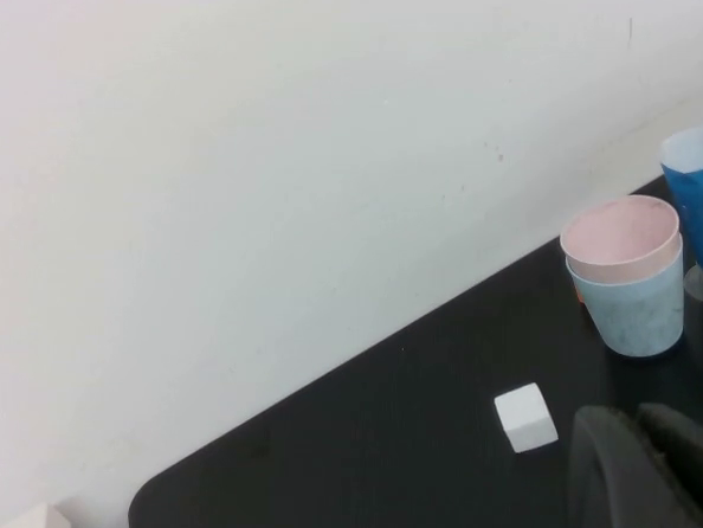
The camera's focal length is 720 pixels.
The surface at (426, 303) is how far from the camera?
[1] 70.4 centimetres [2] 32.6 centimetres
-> 1
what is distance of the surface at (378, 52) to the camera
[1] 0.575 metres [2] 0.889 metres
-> 1
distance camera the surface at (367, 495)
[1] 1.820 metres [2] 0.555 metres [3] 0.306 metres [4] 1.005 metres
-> 2
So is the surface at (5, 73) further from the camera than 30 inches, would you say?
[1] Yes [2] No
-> 2
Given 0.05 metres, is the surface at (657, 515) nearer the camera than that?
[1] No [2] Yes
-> 1
